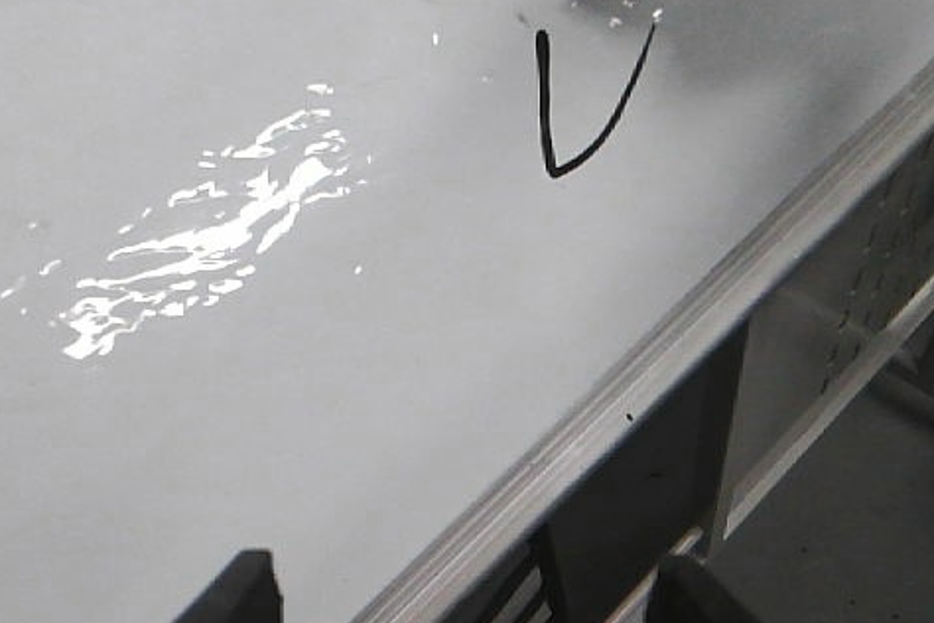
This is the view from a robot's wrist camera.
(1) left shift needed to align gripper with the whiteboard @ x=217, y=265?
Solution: yes
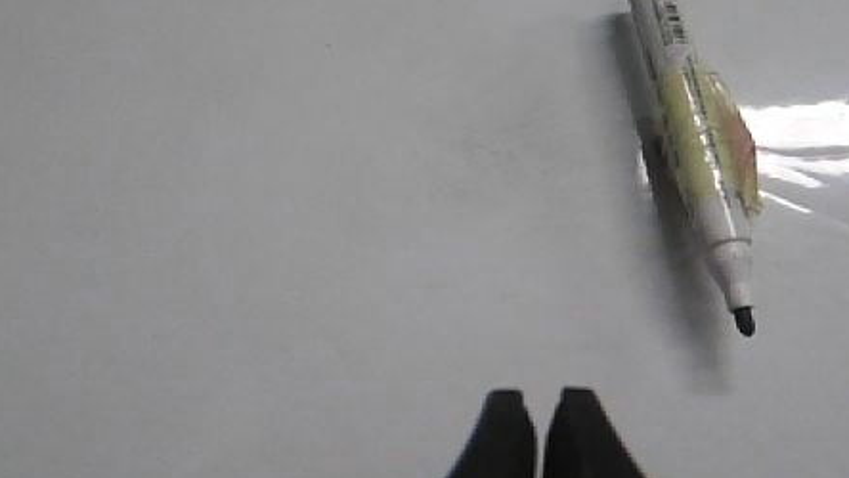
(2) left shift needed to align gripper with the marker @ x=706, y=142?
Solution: no
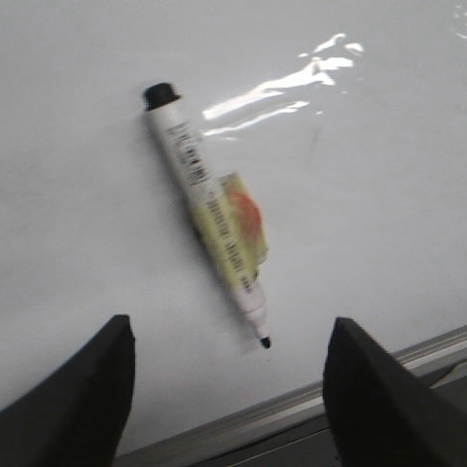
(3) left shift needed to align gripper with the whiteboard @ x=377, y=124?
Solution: no
